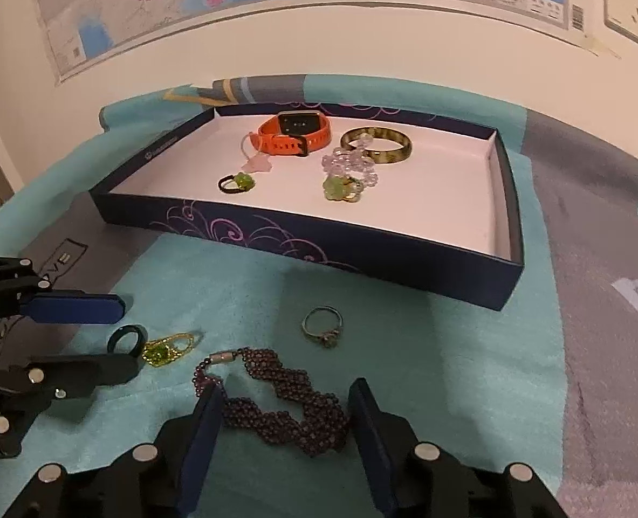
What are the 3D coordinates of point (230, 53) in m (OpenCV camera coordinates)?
(-0.110, -0.291, 0.382)

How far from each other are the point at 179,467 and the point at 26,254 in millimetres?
300

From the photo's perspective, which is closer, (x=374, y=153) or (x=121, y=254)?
(x=121, y=254)

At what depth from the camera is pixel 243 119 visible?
33.8 cm

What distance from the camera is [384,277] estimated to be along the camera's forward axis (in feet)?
0.541

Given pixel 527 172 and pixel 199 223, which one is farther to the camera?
pixel 527 172

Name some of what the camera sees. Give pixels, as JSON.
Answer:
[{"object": "beaded bracelet", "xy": [280, 406]}]

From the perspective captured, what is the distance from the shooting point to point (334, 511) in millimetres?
88

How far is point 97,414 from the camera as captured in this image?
0.377 feet

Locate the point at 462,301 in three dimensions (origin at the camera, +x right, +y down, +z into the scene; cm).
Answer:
(7.2, 1.9, 15.2)

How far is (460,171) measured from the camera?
0.247 m

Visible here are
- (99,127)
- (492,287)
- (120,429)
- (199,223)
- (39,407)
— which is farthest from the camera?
(99,127)

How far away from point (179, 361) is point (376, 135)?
25.8 centimetres

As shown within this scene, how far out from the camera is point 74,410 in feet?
0.380

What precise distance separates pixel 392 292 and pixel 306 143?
161 millimetres

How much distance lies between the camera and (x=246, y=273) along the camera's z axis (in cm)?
17.7

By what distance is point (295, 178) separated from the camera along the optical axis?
0.246 m

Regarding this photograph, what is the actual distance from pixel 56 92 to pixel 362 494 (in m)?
0.938
